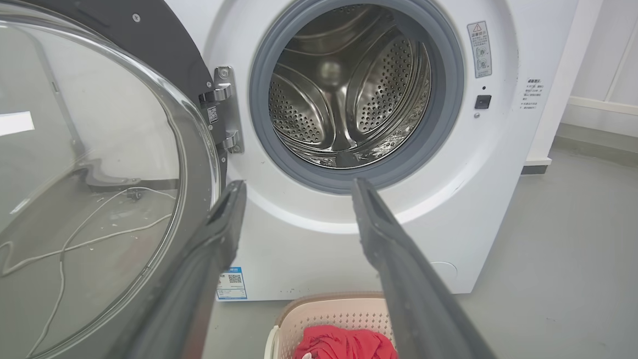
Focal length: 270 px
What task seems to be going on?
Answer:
Loading or unloading laundry.
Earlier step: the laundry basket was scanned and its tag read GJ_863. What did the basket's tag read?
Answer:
GJ_863
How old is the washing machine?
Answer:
Can't tell from the photo.
Estimate the distance that separates point column 513, row 279 and point column 500, row 329. Give it in inches. Leave out the unit.
Answer:
6.9
What distance separates point column 62, row 292 from the camera (inches)? Leave out the unit.
Answer:
9.6
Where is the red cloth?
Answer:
The red cloth is in the basket in front of the washing machine.
Okay, point column 578, row 189 versus the door at column 136, row 42: which one's closer to the camera?
Answer:
door at column 136, row 42
